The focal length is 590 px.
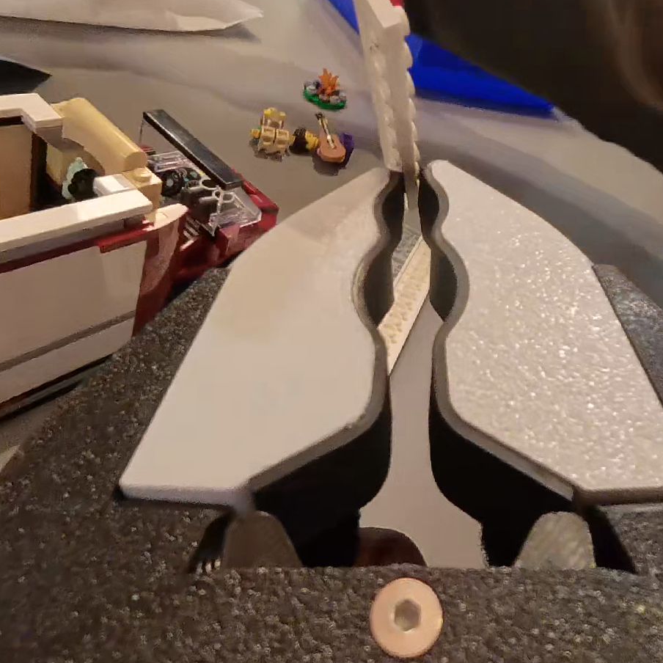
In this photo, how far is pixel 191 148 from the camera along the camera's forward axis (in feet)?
0.669

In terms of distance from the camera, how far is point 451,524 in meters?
0.208

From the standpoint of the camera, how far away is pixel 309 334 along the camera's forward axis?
3.38 inches

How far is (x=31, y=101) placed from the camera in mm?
186

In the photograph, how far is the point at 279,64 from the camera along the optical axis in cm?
43.3
